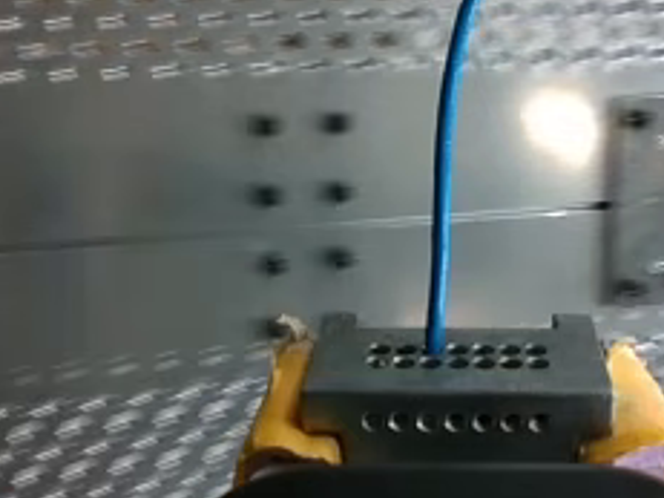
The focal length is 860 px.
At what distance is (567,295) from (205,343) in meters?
0.170

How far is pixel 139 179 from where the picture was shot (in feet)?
1.246

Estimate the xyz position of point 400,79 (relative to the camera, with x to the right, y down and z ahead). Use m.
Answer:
(0.030, -0.075, 0.381)

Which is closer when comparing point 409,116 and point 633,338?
point 409,116

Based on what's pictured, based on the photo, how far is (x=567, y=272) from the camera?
1.326 ft

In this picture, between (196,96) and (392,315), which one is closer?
(196,96)

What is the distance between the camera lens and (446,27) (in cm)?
37.8

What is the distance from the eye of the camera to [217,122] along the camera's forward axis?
378 mm

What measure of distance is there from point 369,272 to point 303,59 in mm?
98

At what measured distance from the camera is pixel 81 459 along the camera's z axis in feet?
1.310

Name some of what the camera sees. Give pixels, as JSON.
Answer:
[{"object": "dark grey connector", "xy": [455, 378]}]

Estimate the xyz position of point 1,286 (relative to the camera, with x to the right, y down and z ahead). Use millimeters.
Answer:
(-136, 16, 383)

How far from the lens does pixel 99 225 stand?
382 mm

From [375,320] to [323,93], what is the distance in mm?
105

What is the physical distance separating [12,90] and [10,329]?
0.326 ft

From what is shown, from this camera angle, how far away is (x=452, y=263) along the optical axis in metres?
0.398

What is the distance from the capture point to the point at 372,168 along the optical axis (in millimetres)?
387
